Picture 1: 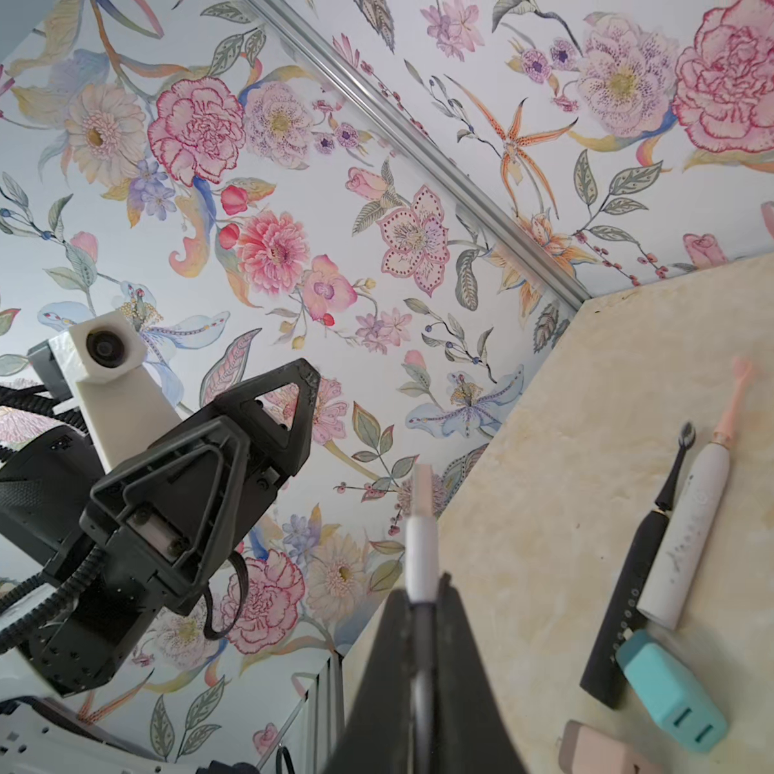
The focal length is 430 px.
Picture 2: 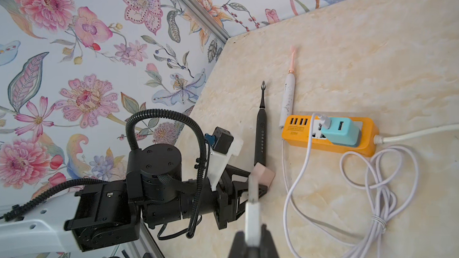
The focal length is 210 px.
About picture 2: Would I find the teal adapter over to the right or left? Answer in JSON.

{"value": "right"}

